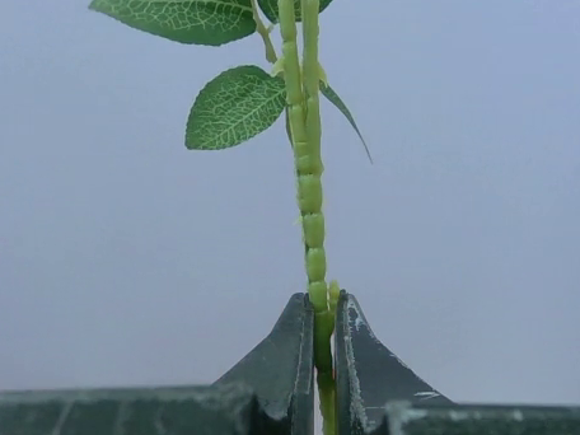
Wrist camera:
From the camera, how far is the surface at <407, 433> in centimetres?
3.3
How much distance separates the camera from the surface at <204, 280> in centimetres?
52.5
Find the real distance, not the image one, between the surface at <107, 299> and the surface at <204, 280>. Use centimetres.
10.0
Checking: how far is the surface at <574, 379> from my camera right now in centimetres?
55.0
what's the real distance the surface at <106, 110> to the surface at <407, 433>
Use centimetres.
50.4
